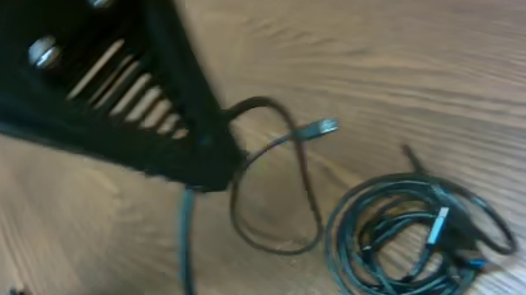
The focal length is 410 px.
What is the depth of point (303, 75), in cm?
44.9
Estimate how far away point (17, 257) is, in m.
0.632
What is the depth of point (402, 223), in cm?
32.4
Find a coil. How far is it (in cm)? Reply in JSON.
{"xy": [416, 247], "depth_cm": 32.1}
